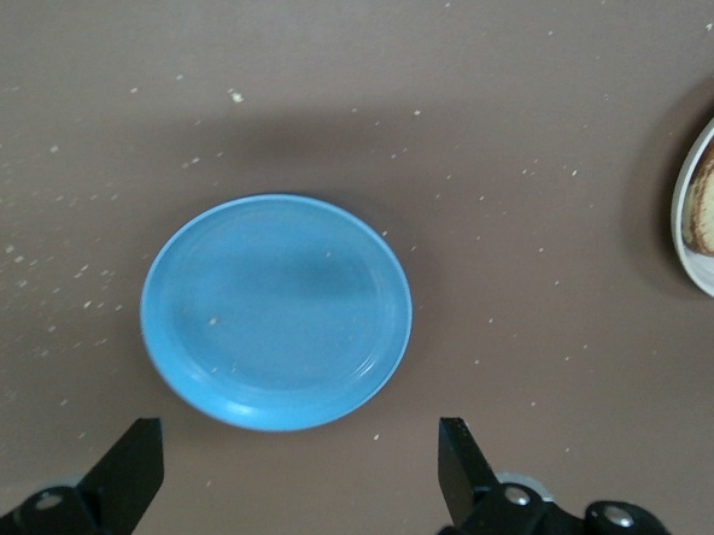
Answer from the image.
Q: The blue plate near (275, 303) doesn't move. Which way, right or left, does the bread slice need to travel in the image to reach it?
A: left
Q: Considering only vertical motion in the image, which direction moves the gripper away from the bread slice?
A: down
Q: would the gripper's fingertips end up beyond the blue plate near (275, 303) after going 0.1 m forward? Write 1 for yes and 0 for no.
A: 0
